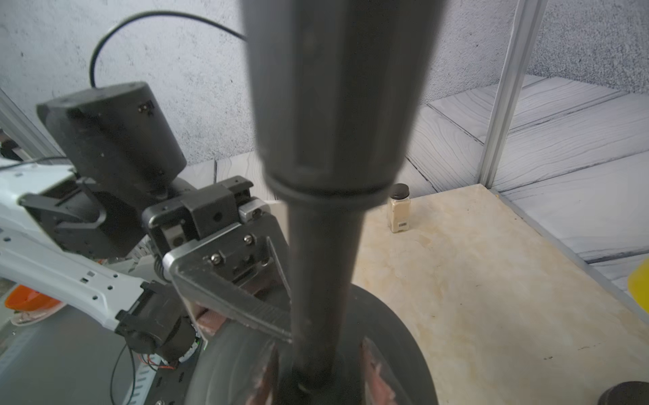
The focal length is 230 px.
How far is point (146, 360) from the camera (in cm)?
41.5
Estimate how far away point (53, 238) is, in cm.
20.6
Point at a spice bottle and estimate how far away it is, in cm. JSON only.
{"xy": [400, 191], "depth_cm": 50.9}
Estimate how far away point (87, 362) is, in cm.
44.4
